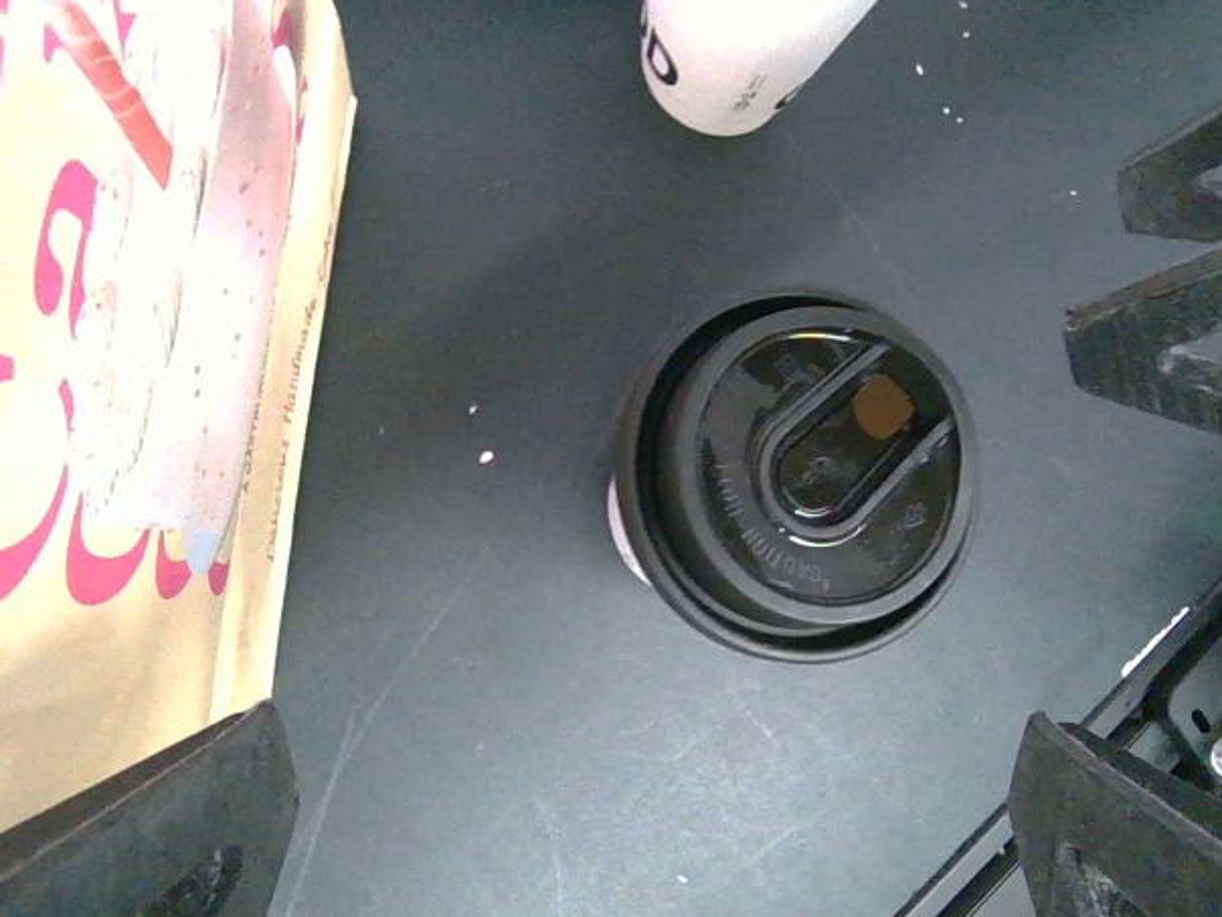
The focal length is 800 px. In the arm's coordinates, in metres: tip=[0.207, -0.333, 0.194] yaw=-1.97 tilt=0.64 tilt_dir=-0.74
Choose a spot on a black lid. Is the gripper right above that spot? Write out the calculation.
Black lid: at (802, 472)
Where the gripper would land: (529, 662)
Offset right in the image ≈ 0.049 m
Offset up in the image ≈ 0.048 m
Image right, in the arm's axes = (cos(yaw), sin(yaw)) = (cos(-1.97), sin(-1.97)) = (-0.389, -0.921)
Image up, in the arm's axes = (-sin(yaw), cos(yaw)) = (0.921, -0.389)
Move = offset right * image right + offset up * image up = 0.049 * (-0.389, -0.921) + 0.048 * (0.921, -0.389) = (0.025, -0.064) m
Goal = tip + move = (0.207, -0.333) + (0.025, -0.064) = (0.232, -0.397) m
Distance to move = sqrt(0.025^2 + (-0.064)^2) = 0.069 m
Lined up (within 0.02 m)? 0.069 >= 0.02, so no
